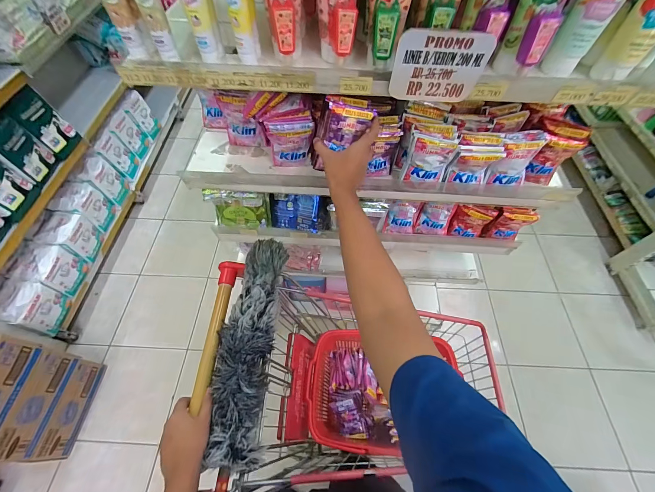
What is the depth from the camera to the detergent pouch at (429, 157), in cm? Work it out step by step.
Opposite edges: (407, 150), (451, 159)
Real size across the line of sight ≈ 9.4 cm
Size in pixels = √((451 − 407)² + (159 − 150)²) = 45 px
Focal length ≈ 290 px
Distance = focal length × real size ÷ size in pixels = 290 × 9.4 ÷ 45 = 60.6 cm
